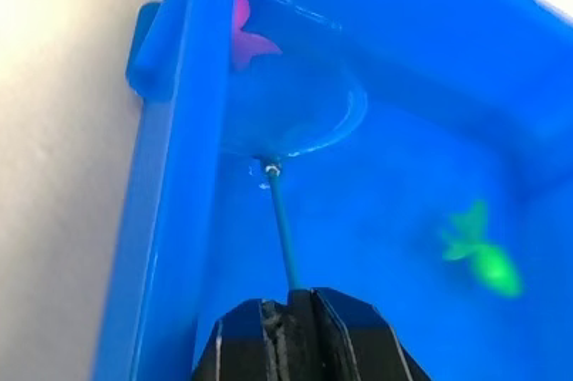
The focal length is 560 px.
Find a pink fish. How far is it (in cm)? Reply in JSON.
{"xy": [249, 46], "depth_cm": 20.3}
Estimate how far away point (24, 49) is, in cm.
18.2
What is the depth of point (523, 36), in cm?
21.8
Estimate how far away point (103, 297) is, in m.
0.162
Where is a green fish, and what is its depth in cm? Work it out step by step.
Location: (492, 266)
Edges: (457, 215), (492, 289)
Apparent span = √((492 - 457)² + (289 - 215)²) = 82 px
True span ≈ 3.4 cm
Depth = focal length × true span / apparent span = 560 × 3.4 / 82 = 23.2 cm
